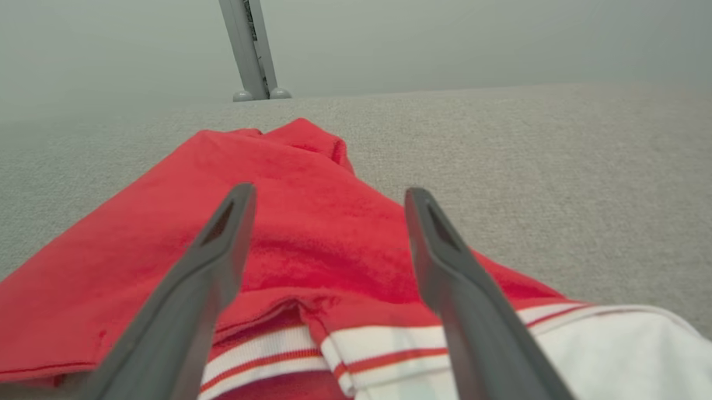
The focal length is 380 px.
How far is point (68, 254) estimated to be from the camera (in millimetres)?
168

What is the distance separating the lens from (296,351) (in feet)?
0.476

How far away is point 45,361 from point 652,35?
785 mm

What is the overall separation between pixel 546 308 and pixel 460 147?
0.493 ft

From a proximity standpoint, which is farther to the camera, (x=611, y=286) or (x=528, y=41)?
(x=528, y=41)

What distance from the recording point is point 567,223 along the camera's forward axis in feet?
0.747

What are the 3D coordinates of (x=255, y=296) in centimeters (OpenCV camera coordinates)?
(-4.0, 3.8, 15.0)

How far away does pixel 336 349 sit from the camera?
13.3 centimetres

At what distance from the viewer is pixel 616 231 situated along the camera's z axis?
221mm

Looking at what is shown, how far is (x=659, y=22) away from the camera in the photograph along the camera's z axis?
22.13 inches

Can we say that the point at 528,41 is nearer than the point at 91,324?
No

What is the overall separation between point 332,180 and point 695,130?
0.981ft

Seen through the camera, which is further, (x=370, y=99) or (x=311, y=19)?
(x=311, y=19)

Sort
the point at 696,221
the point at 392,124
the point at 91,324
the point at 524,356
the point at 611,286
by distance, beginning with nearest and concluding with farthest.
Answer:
the point at 524,356, the point at 91,324, the point at 611,286, the point at 696,221, the point at 392,124

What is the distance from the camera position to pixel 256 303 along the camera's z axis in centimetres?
14.6

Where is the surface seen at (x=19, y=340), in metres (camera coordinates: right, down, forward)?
(-0.142, 0.060, 0.152)

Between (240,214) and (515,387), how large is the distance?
67 millimetres

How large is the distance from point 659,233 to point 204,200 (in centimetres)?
24.7

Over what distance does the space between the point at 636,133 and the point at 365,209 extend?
24.8cm

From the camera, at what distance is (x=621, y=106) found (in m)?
0.330

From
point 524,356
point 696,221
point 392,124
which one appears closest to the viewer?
point 524,356

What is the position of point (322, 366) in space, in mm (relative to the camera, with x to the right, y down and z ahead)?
(-12, 61, 143)

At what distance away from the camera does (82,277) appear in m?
0.164
